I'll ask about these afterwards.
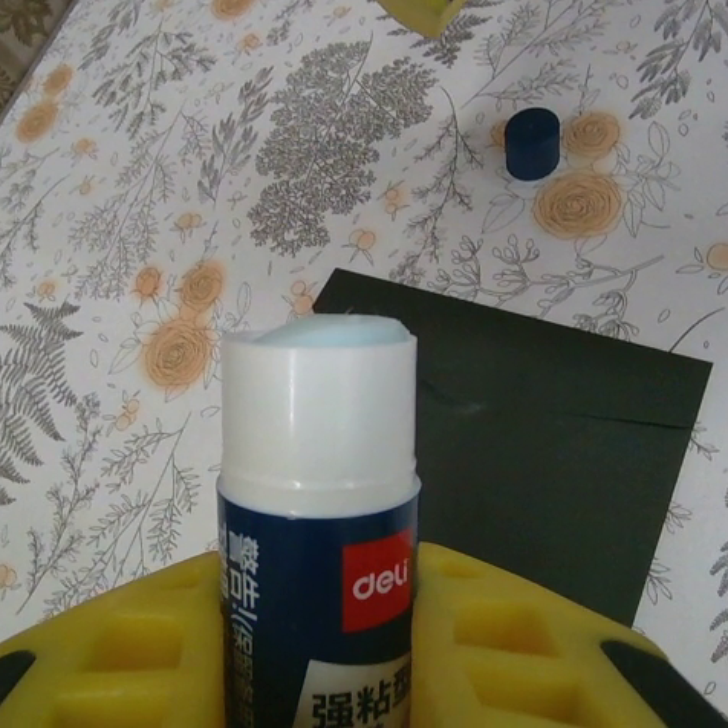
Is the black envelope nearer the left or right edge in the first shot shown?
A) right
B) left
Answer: A) right
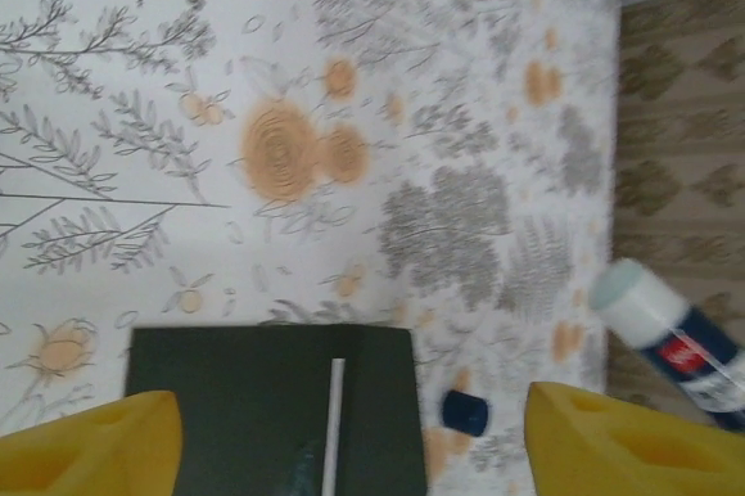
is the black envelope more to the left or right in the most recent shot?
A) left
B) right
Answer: A) left
